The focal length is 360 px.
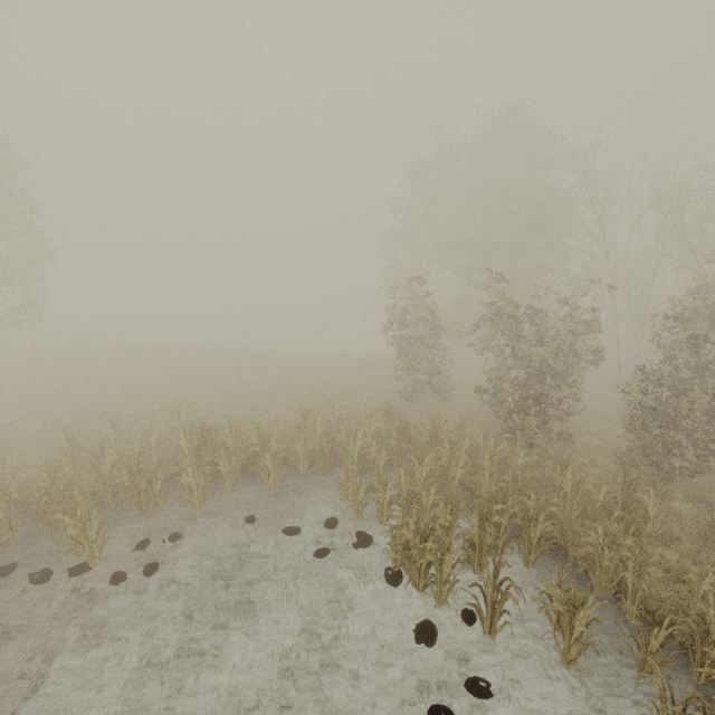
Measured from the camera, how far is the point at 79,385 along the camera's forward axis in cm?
1809

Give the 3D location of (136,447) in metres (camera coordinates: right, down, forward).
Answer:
(-6.84, 2.79, 11.08)

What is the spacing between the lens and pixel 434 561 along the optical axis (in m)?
6.72

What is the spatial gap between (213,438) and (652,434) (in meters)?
13.3

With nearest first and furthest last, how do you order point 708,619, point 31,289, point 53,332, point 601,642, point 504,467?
point 708,619 → point 601,642 → point 504,467 → point 31,289 → point 53,332

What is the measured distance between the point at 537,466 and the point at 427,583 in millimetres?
6622

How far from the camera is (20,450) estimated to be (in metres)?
11.9

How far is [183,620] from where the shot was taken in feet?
22.5

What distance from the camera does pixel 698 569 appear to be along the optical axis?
662cm

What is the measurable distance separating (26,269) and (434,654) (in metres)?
27.4

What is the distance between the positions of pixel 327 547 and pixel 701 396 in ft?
32.4

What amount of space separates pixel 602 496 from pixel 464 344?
48.3ft

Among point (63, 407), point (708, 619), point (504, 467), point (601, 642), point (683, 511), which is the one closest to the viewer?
point (708, 619)

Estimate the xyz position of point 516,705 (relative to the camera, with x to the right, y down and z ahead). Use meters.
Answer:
(2.51, 5.49, 5.64)

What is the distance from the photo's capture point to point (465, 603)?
24.0 ft

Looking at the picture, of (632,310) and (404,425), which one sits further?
(632,310)

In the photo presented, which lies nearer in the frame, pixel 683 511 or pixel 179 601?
pixel 179 601

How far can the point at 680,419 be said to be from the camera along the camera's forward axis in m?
9.16

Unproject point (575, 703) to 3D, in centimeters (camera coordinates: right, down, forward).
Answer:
(345, 546, 565)

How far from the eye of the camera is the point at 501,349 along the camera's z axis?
43.9ft

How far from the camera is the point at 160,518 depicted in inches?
373

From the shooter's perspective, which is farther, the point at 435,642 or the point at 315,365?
the point at 315,365

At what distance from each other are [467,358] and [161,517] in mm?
21028
